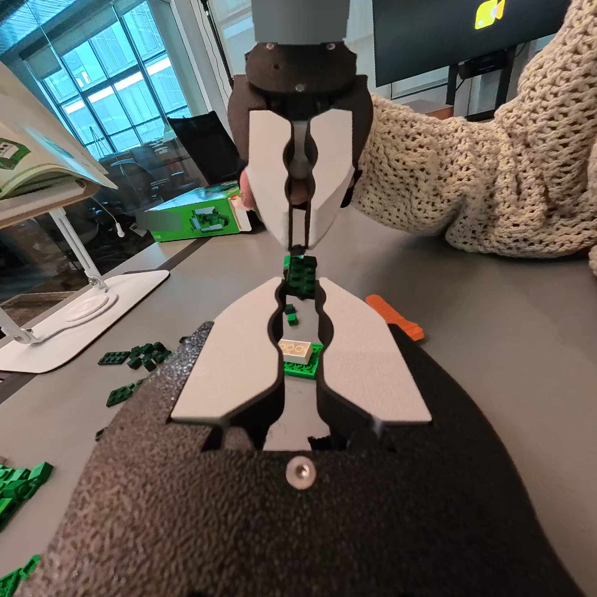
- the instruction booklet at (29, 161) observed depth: 28cm
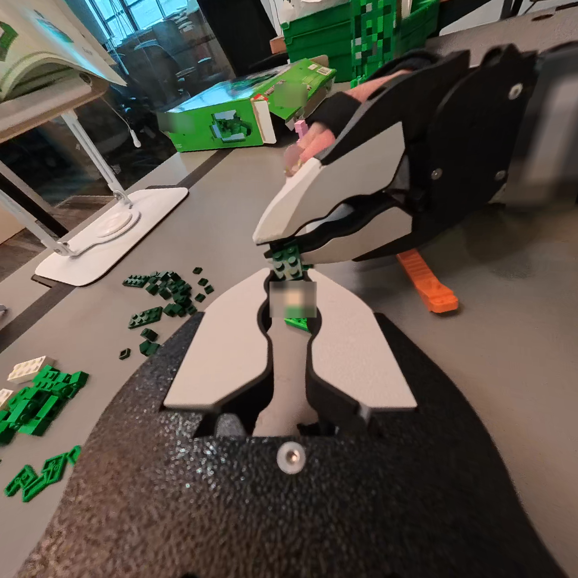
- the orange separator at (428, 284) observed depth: 17cm
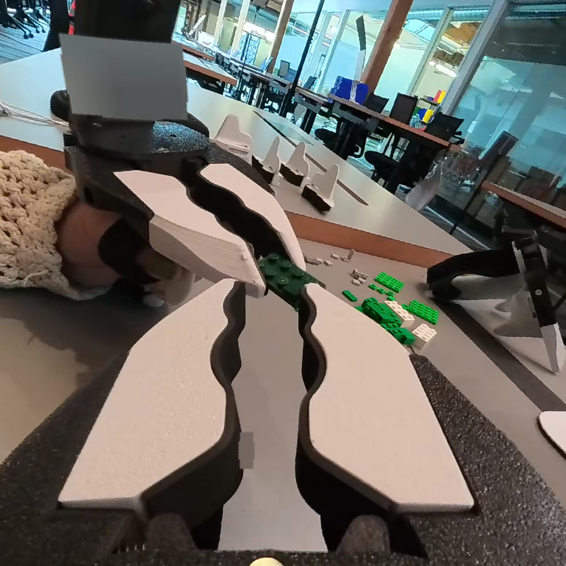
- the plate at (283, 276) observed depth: 16cm
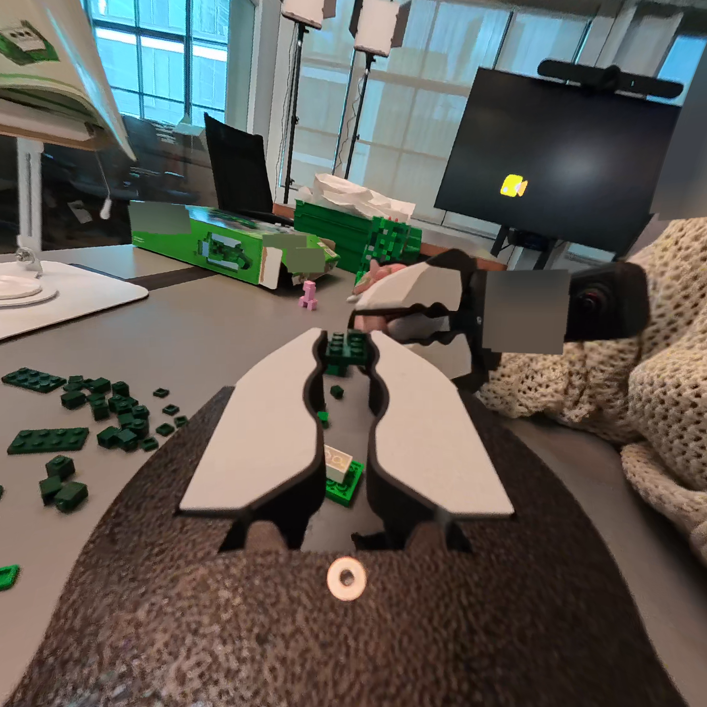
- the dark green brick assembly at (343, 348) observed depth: 13cm
